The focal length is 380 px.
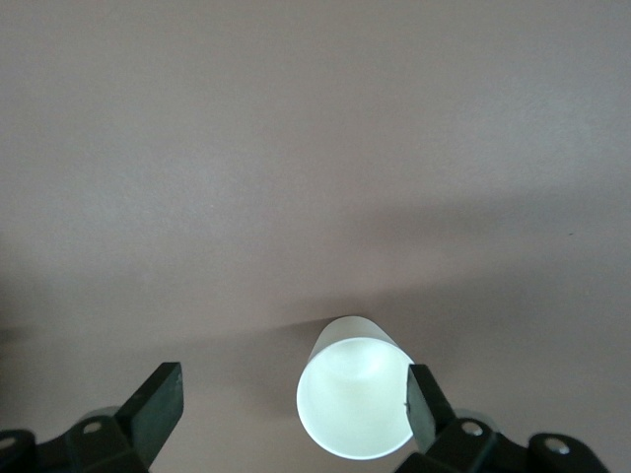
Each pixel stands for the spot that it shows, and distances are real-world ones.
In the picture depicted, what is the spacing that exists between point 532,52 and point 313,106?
0.172 meters

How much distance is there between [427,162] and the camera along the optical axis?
296 mm

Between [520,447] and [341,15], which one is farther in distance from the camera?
[341,15]

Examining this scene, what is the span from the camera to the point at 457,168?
11.67 inches

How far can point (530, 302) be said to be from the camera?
1.000ft

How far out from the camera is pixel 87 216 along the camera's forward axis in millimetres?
305

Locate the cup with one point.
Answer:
(356, 400)

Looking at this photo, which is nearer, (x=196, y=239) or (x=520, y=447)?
(x=520, y=447)

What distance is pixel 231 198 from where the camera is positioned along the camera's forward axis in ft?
0.989

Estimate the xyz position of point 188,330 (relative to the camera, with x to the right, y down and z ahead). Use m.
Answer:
(-0.106, 0.074, 0.312)

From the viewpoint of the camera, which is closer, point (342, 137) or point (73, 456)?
point (73, 456)

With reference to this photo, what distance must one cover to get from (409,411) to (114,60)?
31.7cm

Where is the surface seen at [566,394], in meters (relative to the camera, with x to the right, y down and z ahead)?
(0.204, 0.127, 0.311)

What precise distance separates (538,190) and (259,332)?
24.8cm

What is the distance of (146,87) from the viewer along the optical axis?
0.294 meters

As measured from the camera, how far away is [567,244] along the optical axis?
0.300 m

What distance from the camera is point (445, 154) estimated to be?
0.295m

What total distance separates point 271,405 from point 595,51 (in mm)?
376
